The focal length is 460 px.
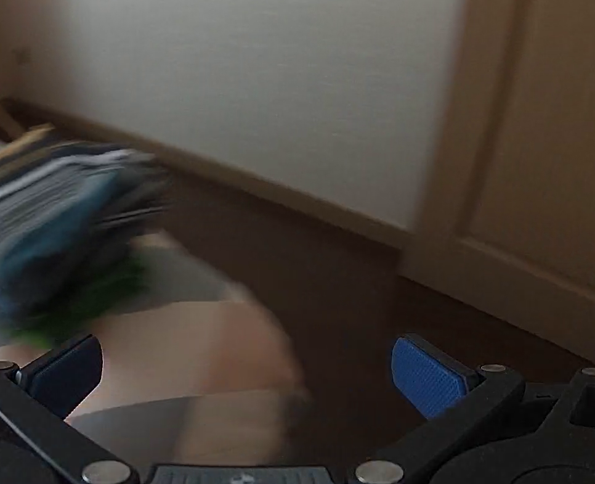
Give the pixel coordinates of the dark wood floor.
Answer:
(341,261)

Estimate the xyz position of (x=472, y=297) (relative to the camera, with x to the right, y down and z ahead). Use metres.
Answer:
(0.506, 0.158, 1.258)

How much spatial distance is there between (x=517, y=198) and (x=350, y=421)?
2.183ft

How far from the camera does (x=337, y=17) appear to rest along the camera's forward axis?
1.094m

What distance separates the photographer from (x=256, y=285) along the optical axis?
4.264 ft

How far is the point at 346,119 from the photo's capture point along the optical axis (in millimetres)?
1267

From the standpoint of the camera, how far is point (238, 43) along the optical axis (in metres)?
1.267

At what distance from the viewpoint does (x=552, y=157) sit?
3.090 feet

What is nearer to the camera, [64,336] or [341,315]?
[64,336]

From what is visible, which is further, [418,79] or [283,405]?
[418,79]

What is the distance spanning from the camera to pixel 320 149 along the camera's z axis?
1.370 meters

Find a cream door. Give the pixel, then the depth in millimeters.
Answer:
[587, 94], 824 millimeters

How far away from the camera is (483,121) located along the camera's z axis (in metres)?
0.974

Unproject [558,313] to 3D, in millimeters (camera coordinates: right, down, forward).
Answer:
(735, 197, 1129)

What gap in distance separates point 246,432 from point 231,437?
2.2 centimetres

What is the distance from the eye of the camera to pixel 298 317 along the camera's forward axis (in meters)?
1.228

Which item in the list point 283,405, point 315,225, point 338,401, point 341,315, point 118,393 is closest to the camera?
point 118,393

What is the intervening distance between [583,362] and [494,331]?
0.309 m

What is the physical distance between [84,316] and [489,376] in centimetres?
47.4
